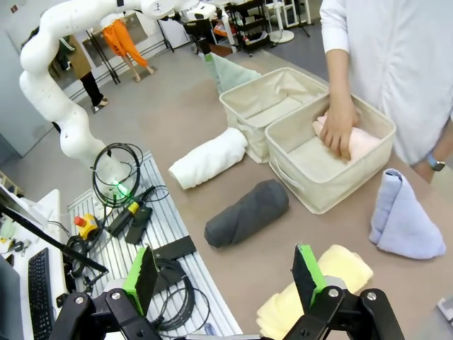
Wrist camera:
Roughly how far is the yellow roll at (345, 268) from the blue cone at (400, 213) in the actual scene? 15.1 centimetres.
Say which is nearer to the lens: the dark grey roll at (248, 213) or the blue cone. The blue cone.
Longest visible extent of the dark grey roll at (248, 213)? 21.5 centimetres.
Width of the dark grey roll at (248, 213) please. 8.5 centimetres.
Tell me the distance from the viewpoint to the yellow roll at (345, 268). 43.7 centimetres.
